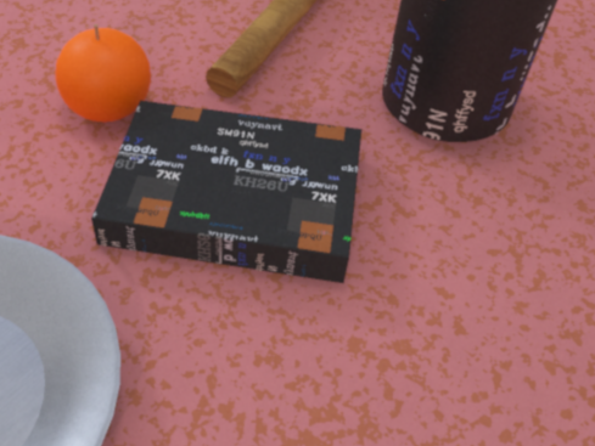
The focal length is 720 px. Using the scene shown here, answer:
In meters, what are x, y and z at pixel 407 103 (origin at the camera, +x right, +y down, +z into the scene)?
(0.069, -0.076, 0.465)

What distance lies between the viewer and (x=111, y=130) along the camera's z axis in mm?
463

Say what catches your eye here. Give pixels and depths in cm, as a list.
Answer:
- box [233, 191]: 40.3 cm
- jar [473, 17]: 40.0 cm

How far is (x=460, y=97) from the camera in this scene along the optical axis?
0.442 m

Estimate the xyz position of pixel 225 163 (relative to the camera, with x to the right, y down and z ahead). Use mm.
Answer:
(-42, -35, 417)

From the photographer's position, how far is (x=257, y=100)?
1.614ft

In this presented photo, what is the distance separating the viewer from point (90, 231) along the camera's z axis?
408mm

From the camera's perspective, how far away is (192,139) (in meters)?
0.428

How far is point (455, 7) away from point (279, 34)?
0.495 feet

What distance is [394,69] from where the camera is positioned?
0.463 meters

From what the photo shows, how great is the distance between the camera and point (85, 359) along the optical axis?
1.119 feet

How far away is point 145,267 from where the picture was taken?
395 millimetres
